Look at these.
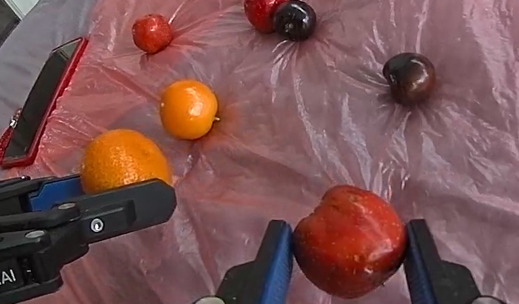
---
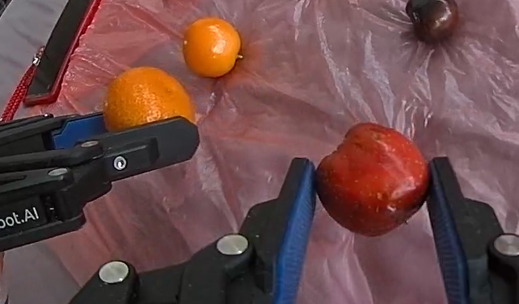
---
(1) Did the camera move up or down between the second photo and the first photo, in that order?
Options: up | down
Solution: up
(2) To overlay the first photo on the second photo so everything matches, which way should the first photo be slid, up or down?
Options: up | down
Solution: up
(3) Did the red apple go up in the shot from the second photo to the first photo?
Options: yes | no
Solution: no
